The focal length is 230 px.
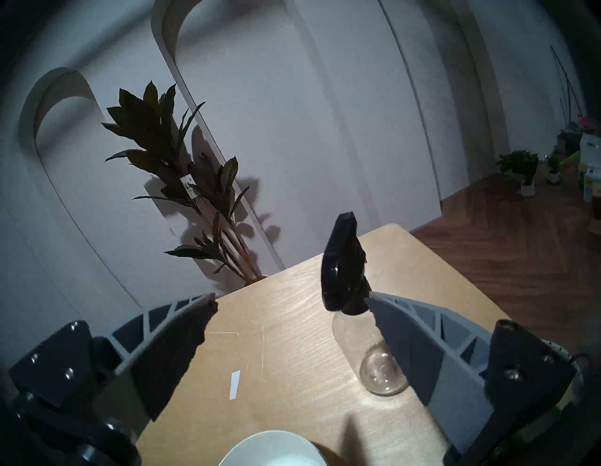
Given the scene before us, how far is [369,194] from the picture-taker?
5.130 ft

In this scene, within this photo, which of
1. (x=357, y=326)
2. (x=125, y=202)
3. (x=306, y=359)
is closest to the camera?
(x=357, y=326)

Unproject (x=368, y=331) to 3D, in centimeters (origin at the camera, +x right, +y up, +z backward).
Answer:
(5.9, -8.0, -17.8)

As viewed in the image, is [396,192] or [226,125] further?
[396,192]

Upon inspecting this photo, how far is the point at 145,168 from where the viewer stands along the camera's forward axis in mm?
1069

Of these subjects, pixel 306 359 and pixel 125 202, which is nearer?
pixel 306 359

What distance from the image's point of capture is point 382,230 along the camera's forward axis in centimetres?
47.5

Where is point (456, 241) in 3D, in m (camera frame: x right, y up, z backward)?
(1.027, -0.063, -1.361)

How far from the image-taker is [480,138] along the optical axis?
5.489 feet

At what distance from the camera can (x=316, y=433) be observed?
209mm

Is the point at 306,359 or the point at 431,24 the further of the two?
the point at 431,24

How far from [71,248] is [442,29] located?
3212 mm

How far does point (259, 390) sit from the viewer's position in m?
0.283

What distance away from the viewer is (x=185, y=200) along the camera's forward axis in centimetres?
125.2

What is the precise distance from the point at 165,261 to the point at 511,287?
2203 mm

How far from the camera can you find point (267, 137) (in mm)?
1507

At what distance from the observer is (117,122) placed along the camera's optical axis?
88.9 centimetres

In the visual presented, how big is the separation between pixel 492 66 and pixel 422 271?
2043 millimetres

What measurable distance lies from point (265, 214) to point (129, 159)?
93.3cm

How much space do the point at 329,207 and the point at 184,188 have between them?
101.8 cm

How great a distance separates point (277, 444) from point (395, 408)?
0.400 feet

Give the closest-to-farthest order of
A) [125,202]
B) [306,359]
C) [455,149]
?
1. [306,359]
2. [125,202]
3. [455,149]

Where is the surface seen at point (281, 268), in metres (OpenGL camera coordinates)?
(-0.104, -0.281, -1.734)
